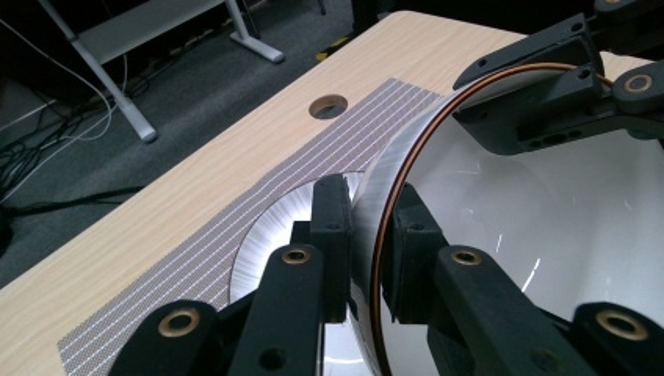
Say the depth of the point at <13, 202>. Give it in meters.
Approx. 1.447 m.
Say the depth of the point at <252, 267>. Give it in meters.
Approx. 0.277 m.
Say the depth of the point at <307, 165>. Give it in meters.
Approx. 0.369 m.
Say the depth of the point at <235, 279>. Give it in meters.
Approx. 0.264 m.
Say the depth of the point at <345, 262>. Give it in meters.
Approx. 0.071 m.
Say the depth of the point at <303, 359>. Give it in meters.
Approx. 0.046 m.
